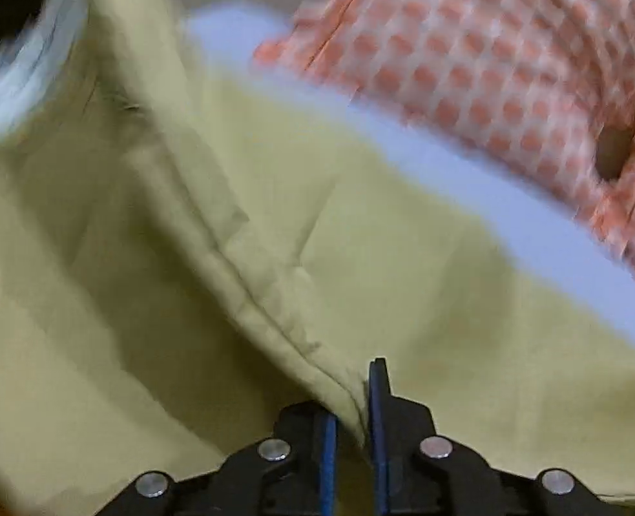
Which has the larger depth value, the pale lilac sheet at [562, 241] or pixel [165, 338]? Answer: pale lilac sheet at [562, 241]
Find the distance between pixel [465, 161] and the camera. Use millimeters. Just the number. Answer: 407
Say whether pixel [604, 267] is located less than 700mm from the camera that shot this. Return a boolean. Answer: True
